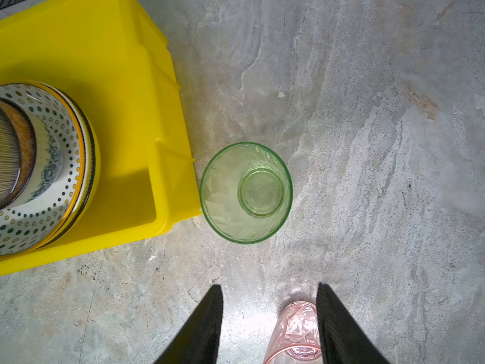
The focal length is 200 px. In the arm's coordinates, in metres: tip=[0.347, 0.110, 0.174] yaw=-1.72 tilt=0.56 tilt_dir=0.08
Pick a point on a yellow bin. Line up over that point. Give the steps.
Yellow bin: at (158, 104)
Spot straight below the gripper: (285, 232)
Gap right in the image ≈ -0.110 m
Gap up in the image ≈ 0.122 m
Image right, in the arm's axes = (cos(yaw), sin(yaw)) = (cos(-1.72), sin(-1.72)) = (-0.149, -0.989)
Image up, in the arm's axes = (-sin(yaw), cos(yaw)) = (0.989, -0.149)
Move = gap right · image right + gap up · image up = -0.110 · (-0.149, -0.989) + 0.122 · (0.989, -0.149) = (0.137, 0.091) m
Target = tip + move = (0.347, 0.110) + (0.137, 0.091) = (0.484, 0.201) m
Distance to move = √(0.137² + 0.091²) = 0.164 m
Lined up already (within 0.02 m)? 0.164 ≥ 0.02, so no
